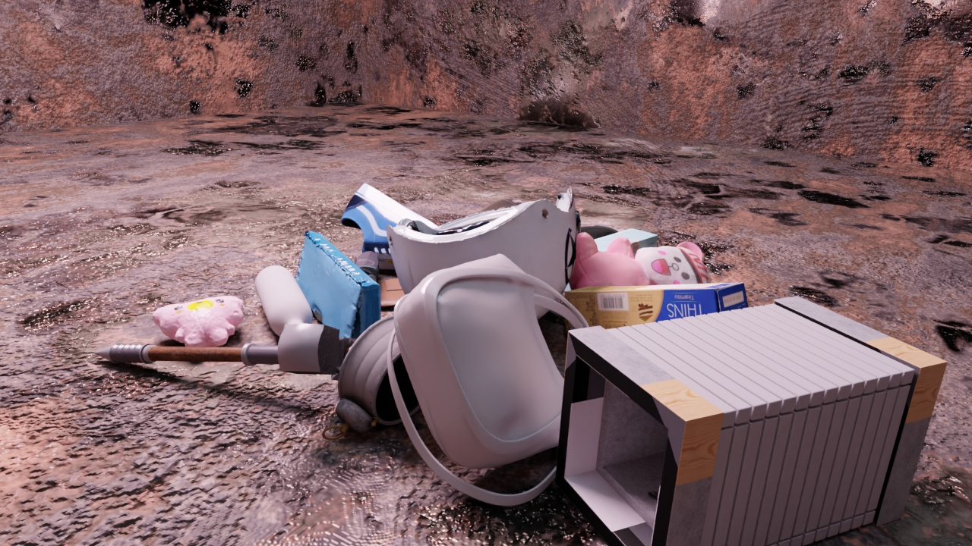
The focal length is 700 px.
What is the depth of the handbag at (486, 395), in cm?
65.1
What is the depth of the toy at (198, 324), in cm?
81.3
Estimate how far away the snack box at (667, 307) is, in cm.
76.2
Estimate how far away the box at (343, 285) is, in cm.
88.3
